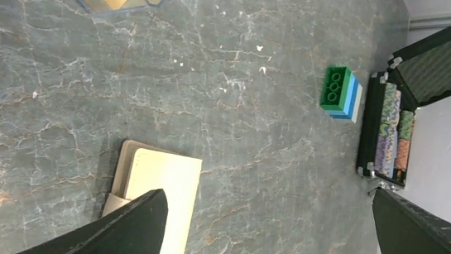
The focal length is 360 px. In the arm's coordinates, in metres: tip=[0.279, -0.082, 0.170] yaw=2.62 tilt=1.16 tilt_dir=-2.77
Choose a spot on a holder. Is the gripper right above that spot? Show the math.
Holder: pixel (175, 207)
Where the gripper would land: (72, 166)
Gap right in the picture ~ 0.076 m
Gap up in the picture ~ -0.042 m
Picture right, in the arm's axes = (cos(yaw), sin(yaw)) = (cos(2.62), sin(2.62)) = (-0.867, 0.498)
Picture up, in the arm's axes = (-sin(yaw), cos(yaw)) = (-0.498, -0.867)
Move = gap right * picture right + gap up * picture up = 0.076 * (-0.867, 0.498) + (-0.042) * (-0.498, -0.867) = (-0.045, 0.074) m
Target = tip + move = (0.279, -0.082) + (-0.045, 0.074) = (0.234, -0.008) m
Length of the move = sqrt((-0.045)**2 + 0.074**2) = 0.087 m
Lined up (within 0.02 m)? 0.087 >= 0.02, so no
